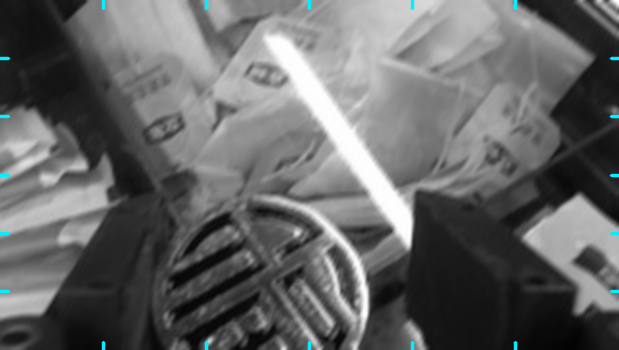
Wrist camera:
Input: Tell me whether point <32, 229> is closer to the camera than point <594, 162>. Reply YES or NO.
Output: YES
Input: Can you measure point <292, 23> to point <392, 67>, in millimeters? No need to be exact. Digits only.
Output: 35
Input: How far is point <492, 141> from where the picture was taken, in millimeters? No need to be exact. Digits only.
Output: 168
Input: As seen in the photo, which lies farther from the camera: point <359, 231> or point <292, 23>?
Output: point <292, 23>
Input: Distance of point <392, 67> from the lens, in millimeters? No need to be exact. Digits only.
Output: 141
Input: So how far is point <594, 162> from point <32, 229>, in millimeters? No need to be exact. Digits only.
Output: 160
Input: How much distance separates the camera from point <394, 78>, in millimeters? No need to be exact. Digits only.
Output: 142
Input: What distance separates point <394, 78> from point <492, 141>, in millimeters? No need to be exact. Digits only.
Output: 43
